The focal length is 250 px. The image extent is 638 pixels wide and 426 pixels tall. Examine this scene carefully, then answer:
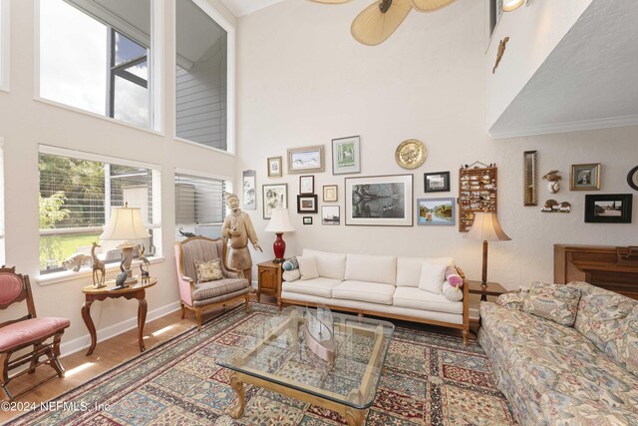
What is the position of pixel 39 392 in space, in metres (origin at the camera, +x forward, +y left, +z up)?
(2.01, 2.24, -1.44)

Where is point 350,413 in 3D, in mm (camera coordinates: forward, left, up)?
(1451, -181, -1156)

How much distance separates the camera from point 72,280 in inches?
103

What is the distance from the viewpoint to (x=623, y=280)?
255cm

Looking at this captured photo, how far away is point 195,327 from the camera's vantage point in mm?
3146

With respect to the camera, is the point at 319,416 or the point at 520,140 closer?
the point at 319,416

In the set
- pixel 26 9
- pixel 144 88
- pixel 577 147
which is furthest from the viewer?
pixel 144 88

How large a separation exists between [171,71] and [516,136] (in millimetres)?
4760

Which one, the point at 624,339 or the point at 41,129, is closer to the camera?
the point at 624,339

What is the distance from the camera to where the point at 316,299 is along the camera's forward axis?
3389mm

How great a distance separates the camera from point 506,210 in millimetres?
3227

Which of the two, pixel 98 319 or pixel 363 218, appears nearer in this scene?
pixel 98 319

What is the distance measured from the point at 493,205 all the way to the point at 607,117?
4.47 feet

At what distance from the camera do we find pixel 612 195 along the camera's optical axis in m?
2.81

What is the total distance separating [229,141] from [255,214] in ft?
4.96

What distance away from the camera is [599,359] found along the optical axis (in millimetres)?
1723

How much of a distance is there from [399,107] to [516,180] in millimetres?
1826

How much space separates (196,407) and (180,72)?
4465 mm

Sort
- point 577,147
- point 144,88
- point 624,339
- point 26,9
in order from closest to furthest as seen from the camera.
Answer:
point 624,339
point 26,9
point 577,147
point 144,88

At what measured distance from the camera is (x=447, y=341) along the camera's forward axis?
2.78 m

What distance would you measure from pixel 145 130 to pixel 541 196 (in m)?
5.08

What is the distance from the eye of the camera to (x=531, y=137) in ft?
10.1

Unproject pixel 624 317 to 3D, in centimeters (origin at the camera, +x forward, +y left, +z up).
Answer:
(183, -223, -76)
